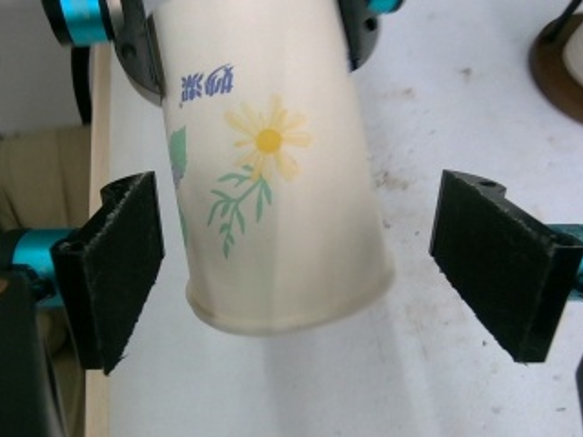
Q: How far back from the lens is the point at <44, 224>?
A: 32.3 centimeters
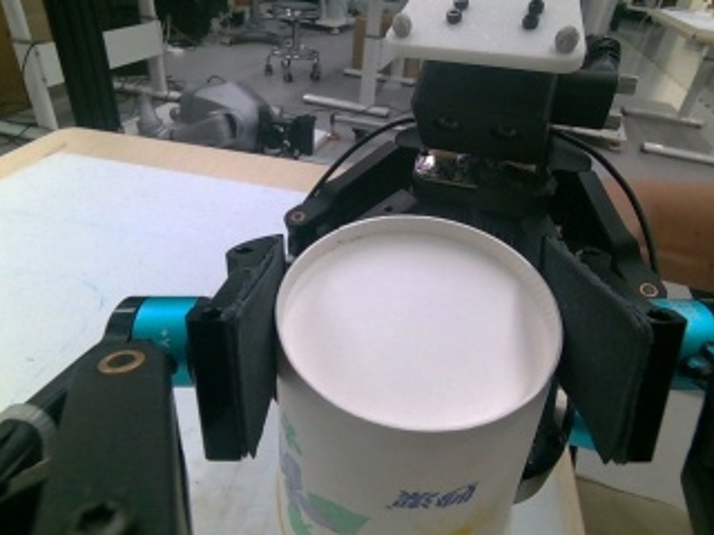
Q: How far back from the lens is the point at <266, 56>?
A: 365.3 centimeters
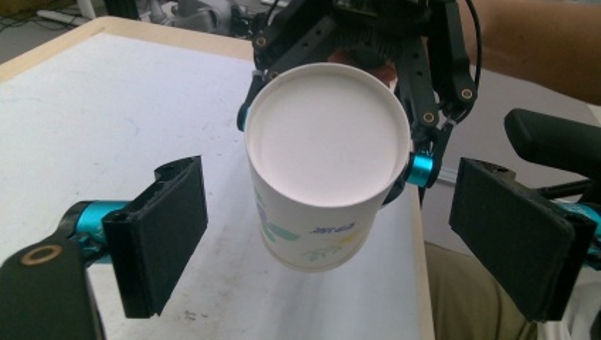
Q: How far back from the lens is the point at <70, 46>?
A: 49.0 centimeters
